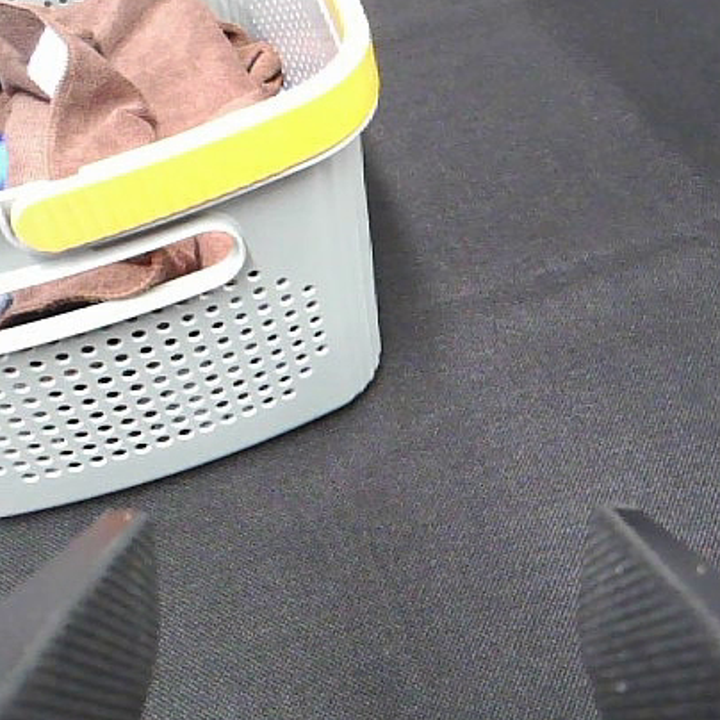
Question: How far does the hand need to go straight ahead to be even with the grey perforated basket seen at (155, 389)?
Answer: Looks like 24.8cm.

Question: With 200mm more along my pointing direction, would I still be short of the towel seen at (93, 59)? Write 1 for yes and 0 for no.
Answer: 1

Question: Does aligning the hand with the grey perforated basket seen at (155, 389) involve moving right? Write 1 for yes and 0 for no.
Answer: 0

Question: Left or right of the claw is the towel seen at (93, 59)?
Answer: Left, as far as I can tell.

